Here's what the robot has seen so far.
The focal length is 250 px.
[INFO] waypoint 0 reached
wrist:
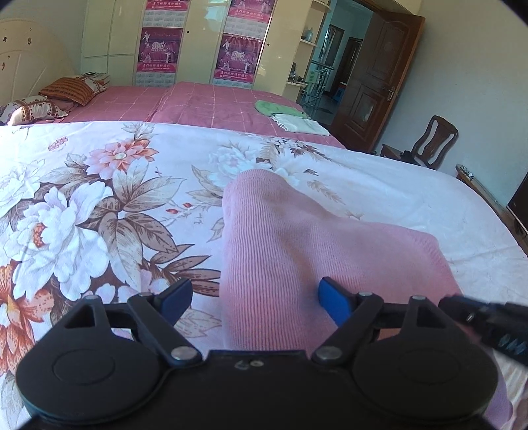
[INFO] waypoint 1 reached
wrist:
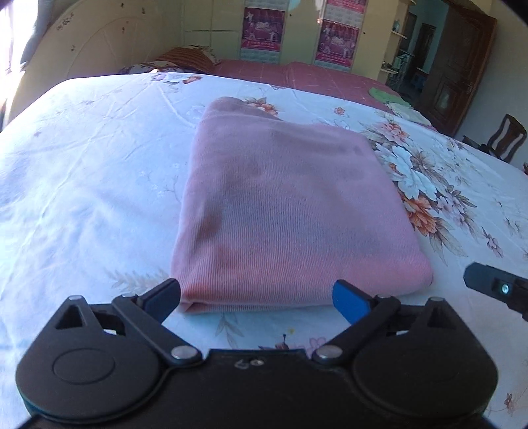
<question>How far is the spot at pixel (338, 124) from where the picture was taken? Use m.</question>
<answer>0.41 m.</answer>
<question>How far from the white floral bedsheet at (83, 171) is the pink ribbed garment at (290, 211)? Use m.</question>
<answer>0.27 m.</answer>
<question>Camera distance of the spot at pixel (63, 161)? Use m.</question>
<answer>0.26 m.</answer>
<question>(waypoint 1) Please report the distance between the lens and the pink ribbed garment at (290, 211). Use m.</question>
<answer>0.20 m.</answer>
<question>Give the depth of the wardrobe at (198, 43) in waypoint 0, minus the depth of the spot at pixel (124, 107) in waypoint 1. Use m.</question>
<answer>1.38 m.</answer>
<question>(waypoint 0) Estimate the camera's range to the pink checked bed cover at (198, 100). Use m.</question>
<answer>1.27 m.</answer>
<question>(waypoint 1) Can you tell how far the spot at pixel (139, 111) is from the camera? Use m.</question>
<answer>0.36 m.</answer>
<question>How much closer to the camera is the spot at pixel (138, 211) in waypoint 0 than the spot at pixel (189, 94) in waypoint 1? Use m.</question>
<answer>0.21 m.</answer>
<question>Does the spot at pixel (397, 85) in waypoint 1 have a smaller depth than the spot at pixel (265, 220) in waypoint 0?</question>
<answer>No.</answer>
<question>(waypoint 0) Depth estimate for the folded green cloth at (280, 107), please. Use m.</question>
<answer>1.40 m.</answer>
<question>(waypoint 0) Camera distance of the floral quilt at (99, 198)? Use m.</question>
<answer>0.21 m.</answer>
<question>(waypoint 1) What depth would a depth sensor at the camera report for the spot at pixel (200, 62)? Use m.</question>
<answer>1.37 m.</answer>
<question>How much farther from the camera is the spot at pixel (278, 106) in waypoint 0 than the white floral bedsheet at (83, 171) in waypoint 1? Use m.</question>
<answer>1.16 m.</answer>
